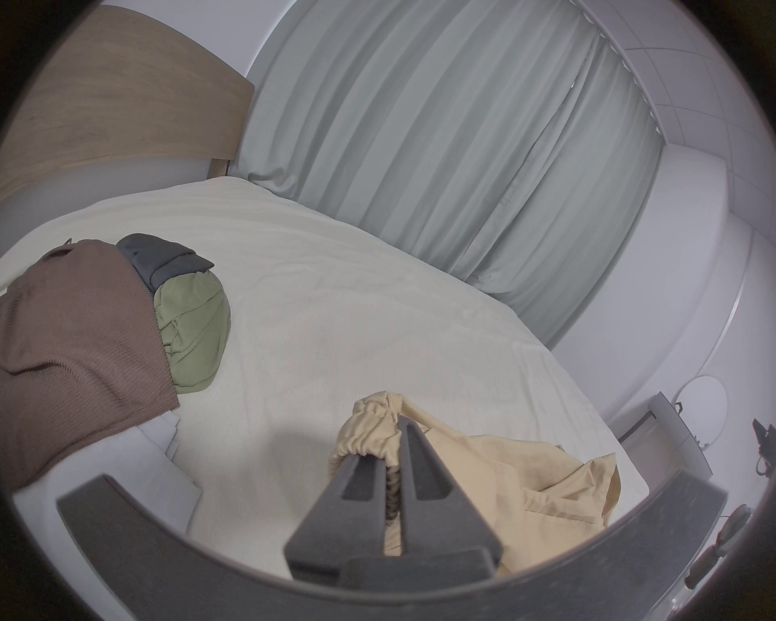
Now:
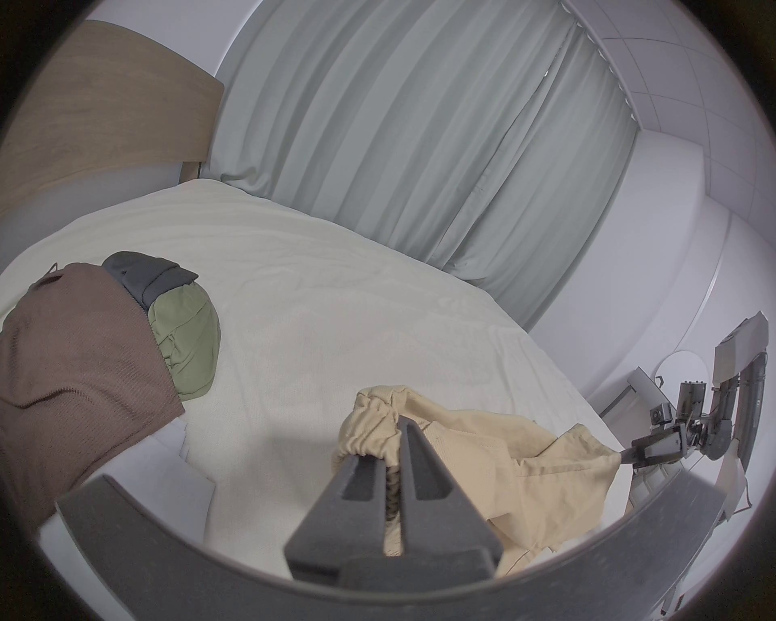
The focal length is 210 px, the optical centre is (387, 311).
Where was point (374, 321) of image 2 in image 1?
[395, 327]
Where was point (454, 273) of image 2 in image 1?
[477, 286]
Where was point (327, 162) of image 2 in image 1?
[354, 167]
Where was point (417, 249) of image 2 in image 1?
[441, 259]
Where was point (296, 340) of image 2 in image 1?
[310, 340]
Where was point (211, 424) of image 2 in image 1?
[206, 423]
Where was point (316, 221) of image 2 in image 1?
[340, 225]
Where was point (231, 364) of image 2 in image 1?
[237, 359]
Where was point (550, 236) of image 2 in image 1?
[576, 252]
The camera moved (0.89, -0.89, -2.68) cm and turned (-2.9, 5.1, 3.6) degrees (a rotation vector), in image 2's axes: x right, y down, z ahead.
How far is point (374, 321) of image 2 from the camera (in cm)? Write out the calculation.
Same point in image 1: (395, 327)
Lens distortion: small
Corrected for the turn = (395, 327) rotated by (2.9, -5.1, -3.6) degrees = (377, 316)
Parallax in y = 316 - 321 = -5 px, too small to triangulate
Depth by eye: about 43.9 cm
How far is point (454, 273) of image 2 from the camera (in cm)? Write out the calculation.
Same point in image 1: (477, 286)
Lens distortion: small
Corrected for the turn = (477, 286) rotated by (2.9, -5.1, -3.6) degrees = (454, 271)
Parallax in y = 271 - 273 = -2 px, too small to triangulate
Depth by eye: about 137.6 cm
